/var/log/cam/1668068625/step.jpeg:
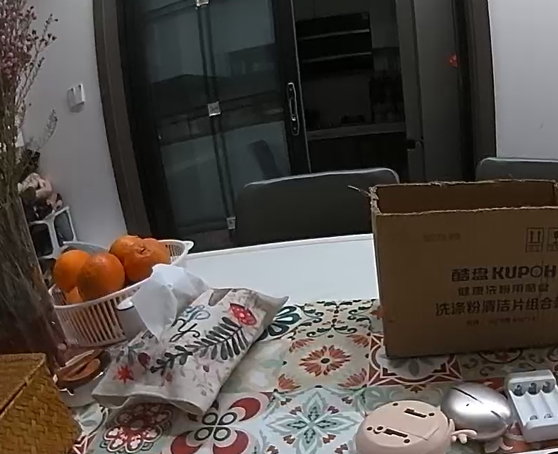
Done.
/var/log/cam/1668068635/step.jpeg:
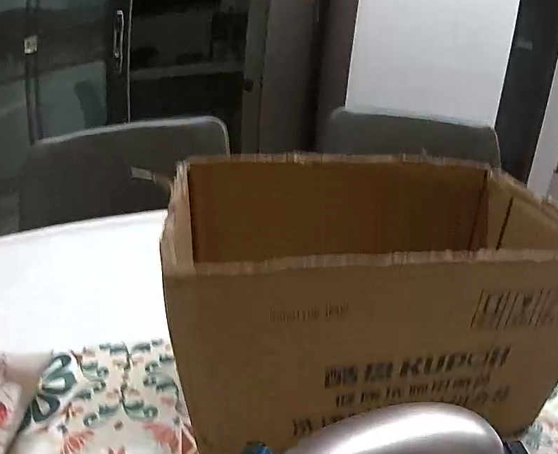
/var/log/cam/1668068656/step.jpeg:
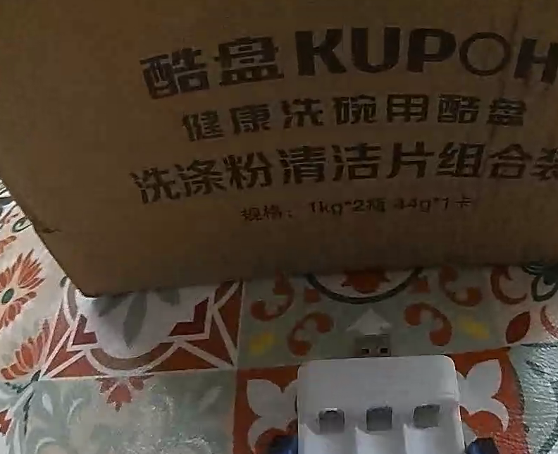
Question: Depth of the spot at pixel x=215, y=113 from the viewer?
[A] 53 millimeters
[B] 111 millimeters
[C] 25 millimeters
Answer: B

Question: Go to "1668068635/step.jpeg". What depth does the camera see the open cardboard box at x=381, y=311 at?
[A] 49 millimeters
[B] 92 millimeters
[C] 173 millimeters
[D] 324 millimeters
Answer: C

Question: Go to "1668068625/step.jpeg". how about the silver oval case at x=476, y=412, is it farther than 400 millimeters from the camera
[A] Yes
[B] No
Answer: B

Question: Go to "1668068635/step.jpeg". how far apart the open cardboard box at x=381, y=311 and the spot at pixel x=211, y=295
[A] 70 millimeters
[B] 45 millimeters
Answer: A

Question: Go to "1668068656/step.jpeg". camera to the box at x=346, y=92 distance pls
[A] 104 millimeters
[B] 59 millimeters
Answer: A

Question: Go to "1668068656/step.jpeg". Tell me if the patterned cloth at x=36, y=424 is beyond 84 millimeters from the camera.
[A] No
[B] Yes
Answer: B

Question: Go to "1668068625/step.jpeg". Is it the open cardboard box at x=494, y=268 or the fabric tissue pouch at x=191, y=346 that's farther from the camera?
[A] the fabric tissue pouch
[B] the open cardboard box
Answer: A

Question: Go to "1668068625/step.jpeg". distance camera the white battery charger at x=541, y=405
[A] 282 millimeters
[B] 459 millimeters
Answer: A

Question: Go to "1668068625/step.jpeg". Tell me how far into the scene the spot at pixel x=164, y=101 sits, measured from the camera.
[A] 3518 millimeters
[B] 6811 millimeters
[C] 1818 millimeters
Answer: C

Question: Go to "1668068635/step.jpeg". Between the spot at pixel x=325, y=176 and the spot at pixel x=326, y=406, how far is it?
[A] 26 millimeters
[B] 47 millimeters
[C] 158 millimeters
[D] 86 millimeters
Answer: C

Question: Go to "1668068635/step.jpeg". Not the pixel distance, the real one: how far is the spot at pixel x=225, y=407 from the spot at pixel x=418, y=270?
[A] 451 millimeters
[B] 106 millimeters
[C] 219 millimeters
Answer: B

